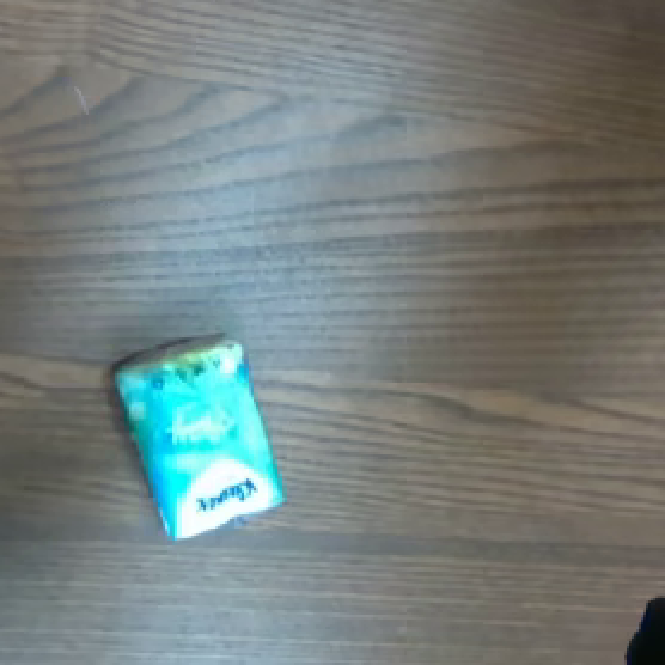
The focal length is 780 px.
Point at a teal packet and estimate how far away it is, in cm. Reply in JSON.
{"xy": [187, 391], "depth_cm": 31.0}
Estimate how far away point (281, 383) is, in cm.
34.8
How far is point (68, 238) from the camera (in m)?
0.325
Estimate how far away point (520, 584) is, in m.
0.379
